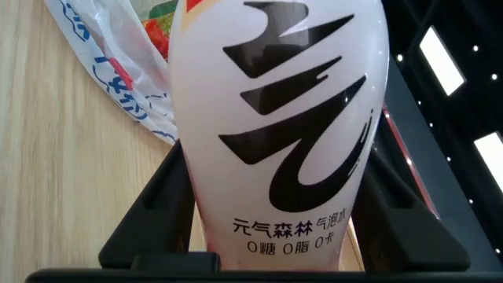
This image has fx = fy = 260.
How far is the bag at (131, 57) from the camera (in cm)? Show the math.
Physical size ≈ 5.1 cm
Edges: (95, 80), (153, 44)
Size in pixels = √((153 - 95)² + (80 - 44)²) = 68 px
Distance from the camera = focal length × physical size / size in pixels = 260 × 5.1 / 68 = 19.5 cm
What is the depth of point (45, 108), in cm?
14.0
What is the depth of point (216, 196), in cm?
7.8
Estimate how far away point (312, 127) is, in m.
0.064
